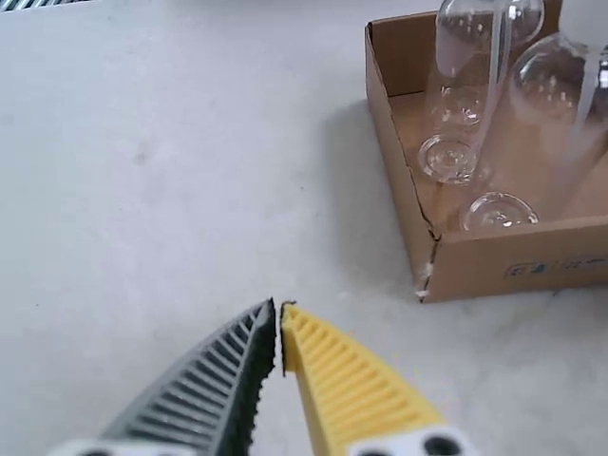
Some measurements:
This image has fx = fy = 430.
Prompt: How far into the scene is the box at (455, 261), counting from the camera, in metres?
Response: 0.168 metres.

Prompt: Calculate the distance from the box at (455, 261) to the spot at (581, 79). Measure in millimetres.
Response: 74 millimetres.

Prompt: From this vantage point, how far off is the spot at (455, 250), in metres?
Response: 0.161 metres.

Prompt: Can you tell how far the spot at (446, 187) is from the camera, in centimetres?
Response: 23.5 centimetres.

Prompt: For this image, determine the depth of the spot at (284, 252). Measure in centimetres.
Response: 22.4 centimetres.

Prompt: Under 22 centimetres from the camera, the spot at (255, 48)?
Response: No.

